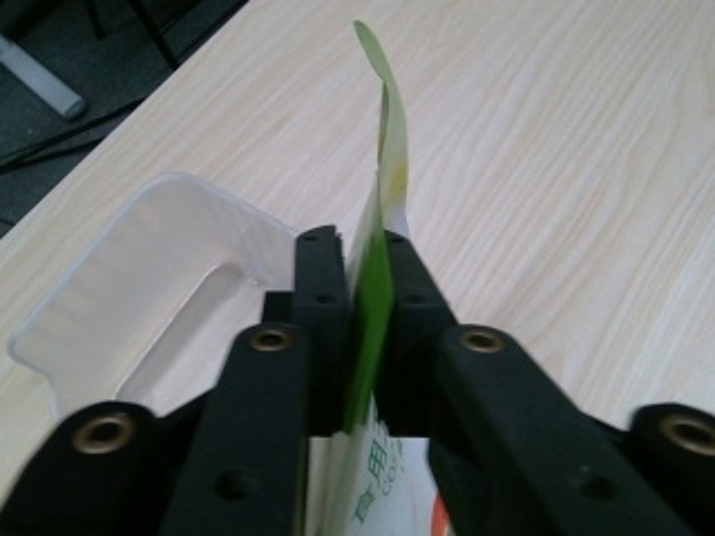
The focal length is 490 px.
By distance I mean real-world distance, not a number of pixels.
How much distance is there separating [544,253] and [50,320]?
287 millimetres

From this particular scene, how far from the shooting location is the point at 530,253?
31.4 cm

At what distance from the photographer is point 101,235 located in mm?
239

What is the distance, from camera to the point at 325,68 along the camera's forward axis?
38.8 centimetres

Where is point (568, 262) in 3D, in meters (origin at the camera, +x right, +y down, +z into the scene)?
(0.129, -0.003, 0.310)

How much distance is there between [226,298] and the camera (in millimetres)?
317

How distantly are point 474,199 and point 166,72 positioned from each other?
1.24m

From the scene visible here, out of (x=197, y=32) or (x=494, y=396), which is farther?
(x=197, y=32)

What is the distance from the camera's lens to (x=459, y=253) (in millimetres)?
317

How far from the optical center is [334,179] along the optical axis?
0.35 metres

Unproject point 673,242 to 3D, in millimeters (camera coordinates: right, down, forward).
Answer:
(191, -16, 311)

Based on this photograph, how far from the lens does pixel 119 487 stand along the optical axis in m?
0.05

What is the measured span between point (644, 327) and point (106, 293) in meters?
0.31

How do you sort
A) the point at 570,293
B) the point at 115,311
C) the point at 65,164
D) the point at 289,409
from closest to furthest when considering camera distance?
the point at 289,409, the point at 115,311, the point at 570,293, the point at 65,164

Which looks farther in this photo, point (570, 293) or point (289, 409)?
point (570, 293)

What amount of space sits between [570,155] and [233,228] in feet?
0.76

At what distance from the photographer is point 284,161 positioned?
0.35 m

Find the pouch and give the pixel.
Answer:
[376, 278]
